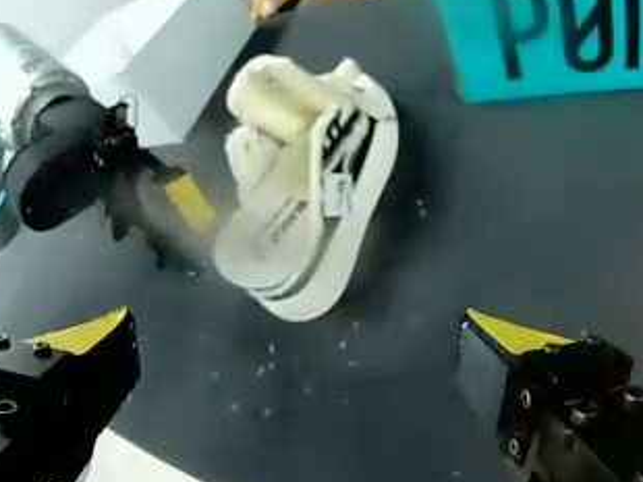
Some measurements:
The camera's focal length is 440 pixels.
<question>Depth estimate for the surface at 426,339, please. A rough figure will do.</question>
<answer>30 cm</answer>
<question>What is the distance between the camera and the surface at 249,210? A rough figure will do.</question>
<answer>36 cm</answer>
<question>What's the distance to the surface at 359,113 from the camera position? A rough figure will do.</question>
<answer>38 cm</answer>
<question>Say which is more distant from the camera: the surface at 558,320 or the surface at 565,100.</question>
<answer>The surface at 565,100</answer>
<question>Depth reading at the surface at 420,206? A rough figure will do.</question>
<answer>37 cm</answer>
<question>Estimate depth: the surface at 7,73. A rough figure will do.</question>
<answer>31 cm</answer>
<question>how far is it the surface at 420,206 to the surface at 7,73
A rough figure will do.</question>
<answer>40 cm</answer>
